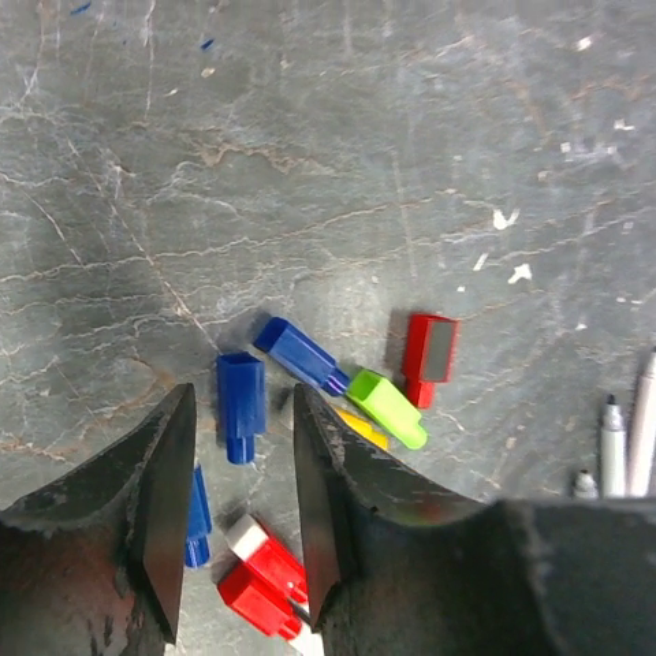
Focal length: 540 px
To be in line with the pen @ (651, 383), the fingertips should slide 0.190 m to the right.
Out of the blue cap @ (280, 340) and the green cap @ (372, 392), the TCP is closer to the blue cap.
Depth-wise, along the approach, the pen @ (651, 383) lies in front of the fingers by 0.056 m.
